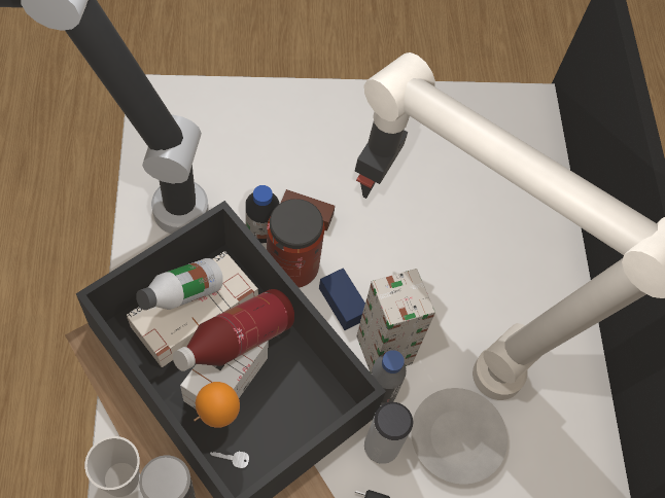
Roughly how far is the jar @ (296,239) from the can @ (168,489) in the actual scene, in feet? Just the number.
1.3
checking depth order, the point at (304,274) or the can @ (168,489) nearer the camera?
can @ (168,489)
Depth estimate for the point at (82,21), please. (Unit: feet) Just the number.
3.5
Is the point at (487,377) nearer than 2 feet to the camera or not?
No
